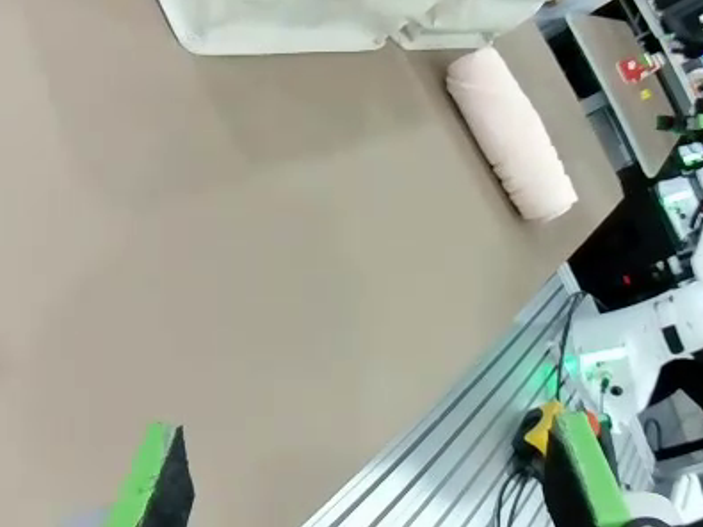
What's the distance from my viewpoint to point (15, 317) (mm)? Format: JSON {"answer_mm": 301}
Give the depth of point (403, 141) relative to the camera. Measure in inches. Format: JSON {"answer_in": 24.7}
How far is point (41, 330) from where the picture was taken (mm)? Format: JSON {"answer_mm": 309}
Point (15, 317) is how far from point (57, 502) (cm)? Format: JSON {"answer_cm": 9.6}
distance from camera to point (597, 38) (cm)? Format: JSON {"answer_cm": 199.4}
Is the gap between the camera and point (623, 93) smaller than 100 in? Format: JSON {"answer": true}
